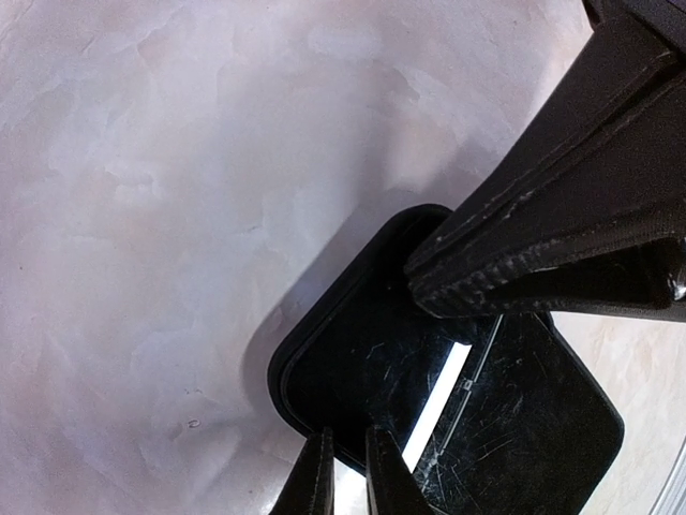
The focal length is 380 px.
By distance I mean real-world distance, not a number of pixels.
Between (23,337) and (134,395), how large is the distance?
40mm

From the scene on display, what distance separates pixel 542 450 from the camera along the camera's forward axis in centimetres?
11.5

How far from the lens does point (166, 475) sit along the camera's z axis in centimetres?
9.2

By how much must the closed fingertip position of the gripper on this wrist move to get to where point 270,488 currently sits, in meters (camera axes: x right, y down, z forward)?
(-0.024, 0.021, 0.007)

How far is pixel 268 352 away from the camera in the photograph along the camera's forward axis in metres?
0.102

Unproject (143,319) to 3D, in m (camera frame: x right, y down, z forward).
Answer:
(-0.055, 0.017, 0.093)

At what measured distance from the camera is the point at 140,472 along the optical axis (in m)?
0.090

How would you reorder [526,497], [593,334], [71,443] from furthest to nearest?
[593,334] > [526,497] > [71,443]

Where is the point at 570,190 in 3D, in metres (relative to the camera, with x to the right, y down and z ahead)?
(0.039, -0.012, 0.056)

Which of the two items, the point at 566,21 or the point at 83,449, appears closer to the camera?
the point at 83,449

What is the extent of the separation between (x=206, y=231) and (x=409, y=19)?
0.102 metres

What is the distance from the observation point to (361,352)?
9.9cm

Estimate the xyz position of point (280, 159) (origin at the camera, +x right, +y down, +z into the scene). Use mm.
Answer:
(-18, -28, 104)

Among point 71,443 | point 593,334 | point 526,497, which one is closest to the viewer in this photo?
point 71,443

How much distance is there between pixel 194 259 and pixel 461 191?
0.281 ft

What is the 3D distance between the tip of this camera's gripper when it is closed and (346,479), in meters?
0.024

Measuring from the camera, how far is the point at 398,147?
4.51 inches

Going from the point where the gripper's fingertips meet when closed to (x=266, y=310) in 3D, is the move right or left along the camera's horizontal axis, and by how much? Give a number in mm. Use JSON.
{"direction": "left", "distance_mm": 23}

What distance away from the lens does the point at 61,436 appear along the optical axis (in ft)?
0.274

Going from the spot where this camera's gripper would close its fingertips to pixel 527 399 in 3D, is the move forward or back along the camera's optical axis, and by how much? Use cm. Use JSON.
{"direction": "forward", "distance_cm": 1.9}

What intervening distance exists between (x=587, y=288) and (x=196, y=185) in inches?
4.10

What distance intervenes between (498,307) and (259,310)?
63mm

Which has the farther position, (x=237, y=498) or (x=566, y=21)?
(x=566, y=21)

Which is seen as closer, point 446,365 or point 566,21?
point 446,365

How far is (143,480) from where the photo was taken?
0.090m

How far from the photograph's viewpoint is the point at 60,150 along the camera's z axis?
8.6 centimetres

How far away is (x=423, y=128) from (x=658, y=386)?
0.203 m
